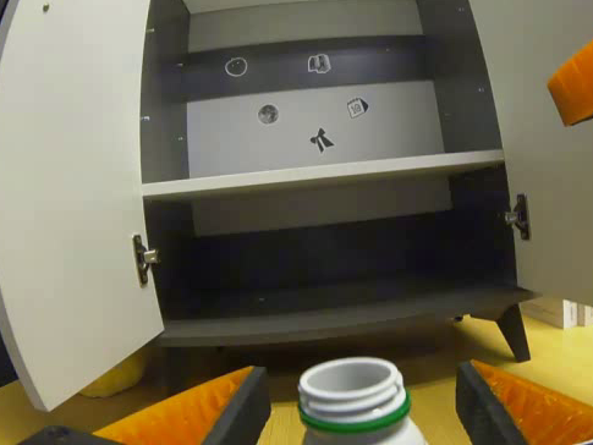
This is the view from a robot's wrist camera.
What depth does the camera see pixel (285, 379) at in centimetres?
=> 59.5 centimeters
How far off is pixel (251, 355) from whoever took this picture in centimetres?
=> 71.3 centimeters
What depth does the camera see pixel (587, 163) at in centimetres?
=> 29.1 centimeters
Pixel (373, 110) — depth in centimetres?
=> 71.5 centimeters
